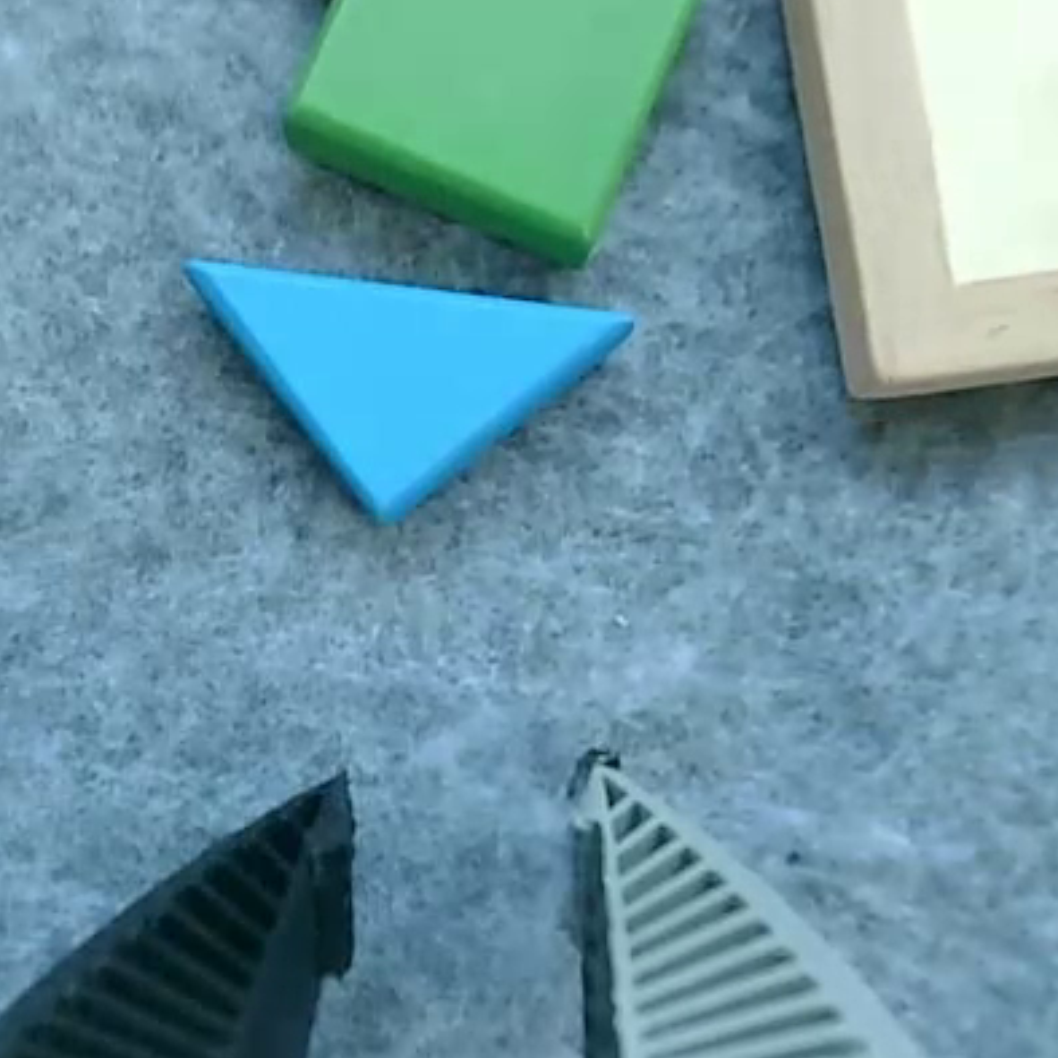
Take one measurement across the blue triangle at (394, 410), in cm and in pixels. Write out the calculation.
Physical span ~ 2.4 cm
Edge pixels: (381, 519), (411, 284)
Span in pixels = sqrt((411 - 381)**2 + (519 - 284)**2) = 237 px
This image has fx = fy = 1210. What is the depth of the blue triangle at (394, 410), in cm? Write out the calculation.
Distance = focal length * physical span / span in pixels = 1210 * 2.4 / 237 = 12.3 cm
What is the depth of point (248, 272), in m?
0.12
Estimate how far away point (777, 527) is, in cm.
12.9
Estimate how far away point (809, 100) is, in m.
0.13
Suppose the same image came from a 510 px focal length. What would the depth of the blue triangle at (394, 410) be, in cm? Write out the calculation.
Distance = focal length * physical span / span in pixels = 510 * 2.4 / 237 = 5.2 cm
